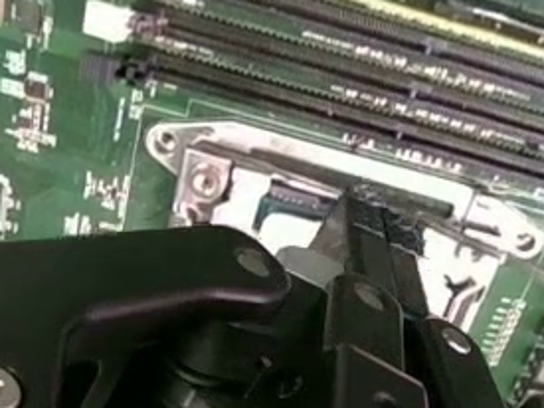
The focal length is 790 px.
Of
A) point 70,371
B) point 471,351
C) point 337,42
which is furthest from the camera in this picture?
point 337,42

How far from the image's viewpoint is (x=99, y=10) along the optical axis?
0.168m

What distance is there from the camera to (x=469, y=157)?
188 millimetres

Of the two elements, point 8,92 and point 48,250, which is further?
point 8,92

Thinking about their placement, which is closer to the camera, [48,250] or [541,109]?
[48,250]

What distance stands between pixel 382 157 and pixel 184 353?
0.336 ft

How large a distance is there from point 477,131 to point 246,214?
59 millimetres

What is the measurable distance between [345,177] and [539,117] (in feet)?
0.155

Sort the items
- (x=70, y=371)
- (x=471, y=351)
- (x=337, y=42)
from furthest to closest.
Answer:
(x=337, y=42) → (x=471, y=351) → (x=70, y=371)

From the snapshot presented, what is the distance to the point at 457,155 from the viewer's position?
188mm

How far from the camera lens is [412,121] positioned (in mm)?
187

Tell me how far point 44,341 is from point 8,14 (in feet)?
0.418

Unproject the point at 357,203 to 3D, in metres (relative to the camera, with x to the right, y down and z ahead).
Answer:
(0.017, 0.000, 0.158)

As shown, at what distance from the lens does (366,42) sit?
0.591 feet

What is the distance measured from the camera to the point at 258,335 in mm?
106

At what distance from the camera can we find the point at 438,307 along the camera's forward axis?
0.202 meters

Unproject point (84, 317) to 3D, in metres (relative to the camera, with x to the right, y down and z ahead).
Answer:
(-0.021, 0.013, 0.086)

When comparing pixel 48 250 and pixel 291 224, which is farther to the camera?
pixel 291 224

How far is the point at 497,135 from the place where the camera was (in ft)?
0.616

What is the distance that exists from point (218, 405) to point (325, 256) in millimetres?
41

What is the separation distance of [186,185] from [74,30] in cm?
4.4

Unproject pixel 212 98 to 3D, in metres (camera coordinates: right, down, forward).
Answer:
(-0.014, -0.025, 0.191)

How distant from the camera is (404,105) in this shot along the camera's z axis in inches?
7.34
